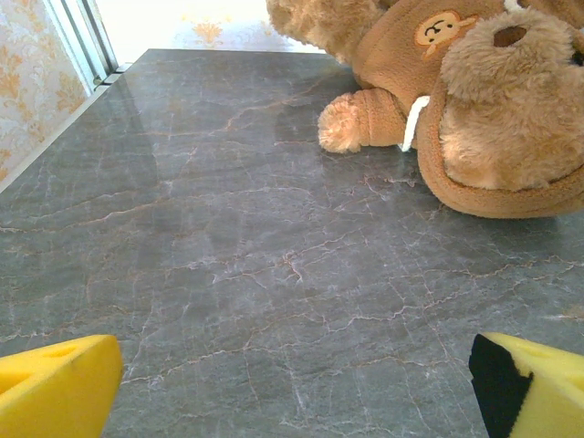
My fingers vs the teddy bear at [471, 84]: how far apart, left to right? 9.5 centimetres right
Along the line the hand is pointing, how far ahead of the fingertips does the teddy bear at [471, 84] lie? ~13.6 centimetres
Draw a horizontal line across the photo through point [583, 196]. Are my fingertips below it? yes
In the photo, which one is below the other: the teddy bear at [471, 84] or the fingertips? the fingertips
